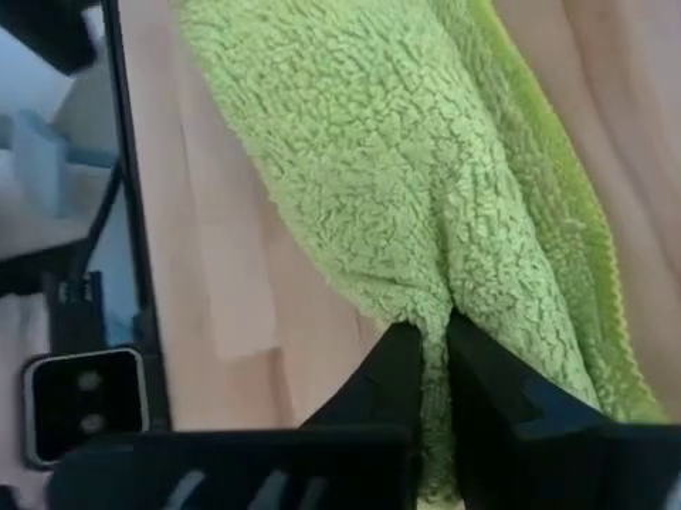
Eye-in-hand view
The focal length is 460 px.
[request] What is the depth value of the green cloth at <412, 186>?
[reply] It's roughly 10.7 cm from the lens.
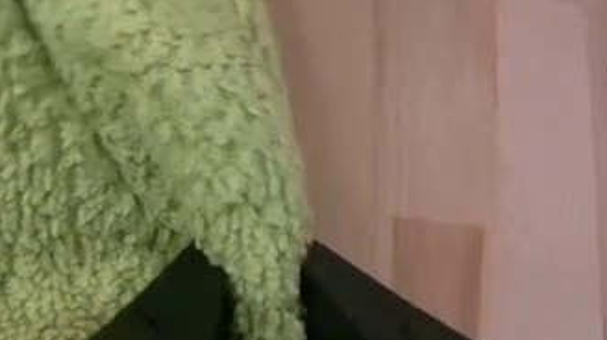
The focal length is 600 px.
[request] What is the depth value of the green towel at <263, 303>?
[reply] It's roughly 8.2 cm from the lens.
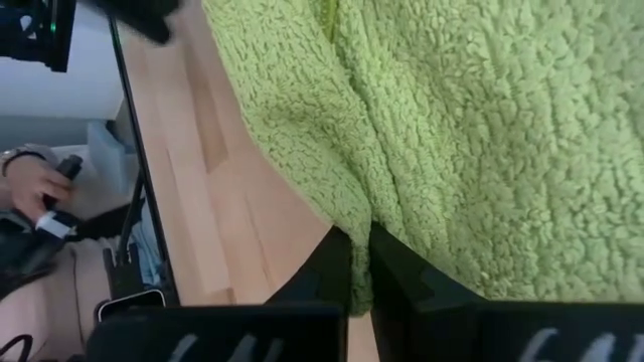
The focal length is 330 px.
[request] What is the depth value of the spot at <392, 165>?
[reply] It's roughly 10.8 cm from the lens.
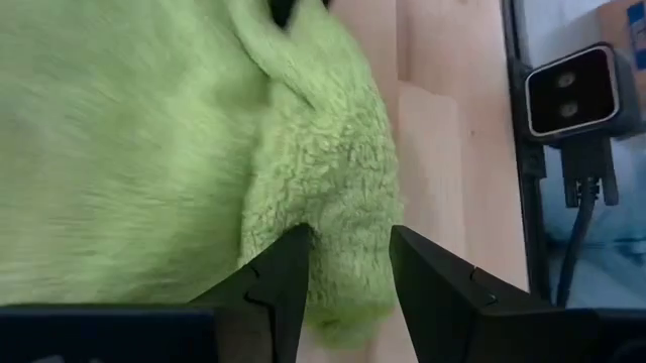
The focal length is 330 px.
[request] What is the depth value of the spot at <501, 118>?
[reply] It's roughly 20.0 cm from the lens.
